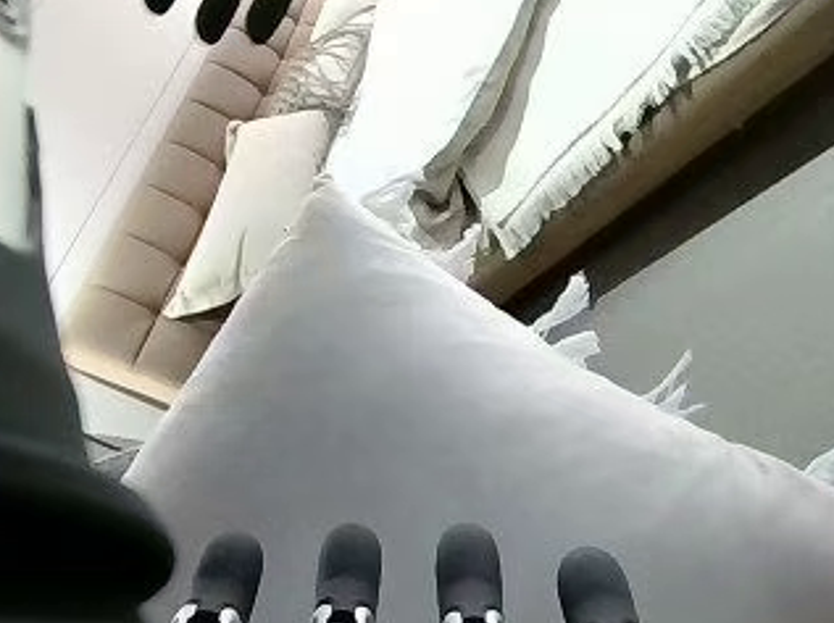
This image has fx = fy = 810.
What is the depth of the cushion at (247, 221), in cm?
236.7
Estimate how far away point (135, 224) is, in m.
2.269
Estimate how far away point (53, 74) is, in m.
2.279
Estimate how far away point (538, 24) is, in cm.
118.1
